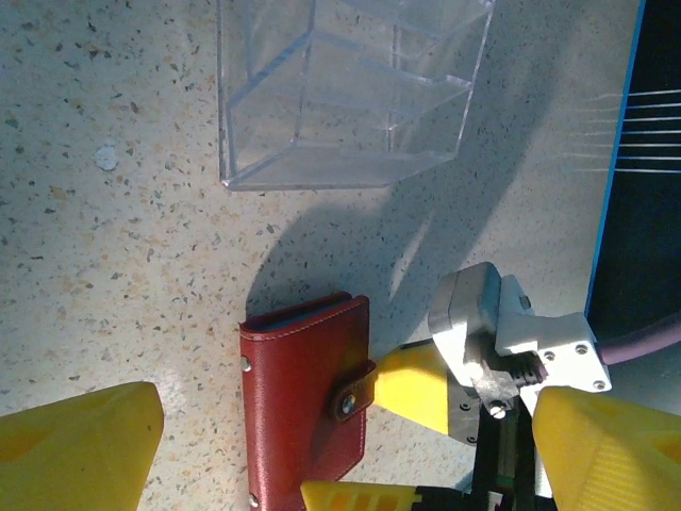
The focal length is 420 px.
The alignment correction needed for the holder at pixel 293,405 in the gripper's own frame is 2.4 centimetres left and 7.5 centimetres down.
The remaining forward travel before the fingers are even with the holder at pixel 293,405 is 7.0 centimetres.
